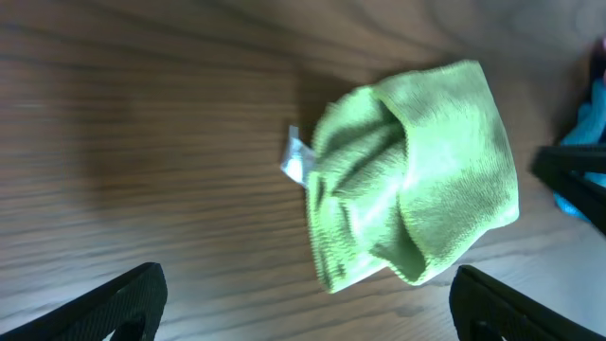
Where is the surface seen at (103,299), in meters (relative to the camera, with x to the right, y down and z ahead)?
(-0.045, 0.029, 0.068)

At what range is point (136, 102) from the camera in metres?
0.154

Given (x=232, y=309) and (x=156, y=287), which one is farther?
(x=232, y=309)

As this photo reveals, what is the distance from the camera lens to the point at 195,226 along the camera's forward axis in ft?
0.552

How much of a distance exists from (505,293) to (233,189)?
0.139 metres

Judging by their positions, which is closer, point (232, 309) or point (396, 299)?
point (232, 309)

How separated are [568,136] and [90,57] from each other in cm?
44.3

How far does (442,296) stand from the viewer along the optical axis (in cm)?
26.2

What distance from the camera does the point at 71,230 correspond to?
0.468 ft

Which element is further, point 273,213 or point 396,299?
point 396,299

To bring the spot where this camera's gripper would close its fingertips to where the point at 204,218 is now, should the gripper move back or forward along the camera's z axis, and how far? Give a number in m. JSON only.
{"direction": "forward", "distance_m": 0.075}

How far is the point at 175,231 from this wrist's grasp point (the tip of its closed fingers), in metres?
0.097

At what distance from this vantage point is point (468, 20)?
0.269 meters

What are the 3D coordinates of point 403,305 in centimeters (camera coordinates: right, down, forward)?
(7.8, 10.6, 24.3)

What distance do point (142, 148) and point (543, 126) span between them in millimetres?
386

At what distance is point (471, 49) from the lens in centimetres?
27.2

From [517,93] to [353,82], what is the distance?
8.05 inches

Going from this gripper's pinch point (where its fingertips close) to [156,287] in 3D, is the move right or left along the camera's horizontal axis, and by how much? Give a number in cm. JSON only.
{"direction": "left", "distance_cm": 4.4}

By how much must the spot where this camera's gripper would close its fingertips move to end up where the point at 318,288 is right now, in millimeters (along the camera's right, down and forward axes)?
(10, 45, 111)

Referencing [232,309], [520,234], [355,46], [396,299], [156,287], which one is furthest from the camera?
[520,234]

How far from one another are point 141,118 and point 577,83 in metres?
0.466

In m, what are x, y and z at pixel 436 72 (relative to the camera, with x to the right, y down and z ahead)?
(0.096, -0.072, 0.224)

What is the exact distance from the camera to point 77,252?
14.4cm

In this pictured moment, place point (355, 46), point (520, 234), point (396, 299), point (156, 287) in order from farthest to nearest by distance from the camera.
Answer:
point (520, 234) → point (396, 299) → point (355, 46) → point (156, 287)

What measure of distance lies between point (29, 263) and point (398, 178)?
0.190 m

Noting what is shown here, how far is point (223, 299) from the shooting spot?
0.177 metres

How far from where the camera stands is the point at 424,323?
0.254 metres
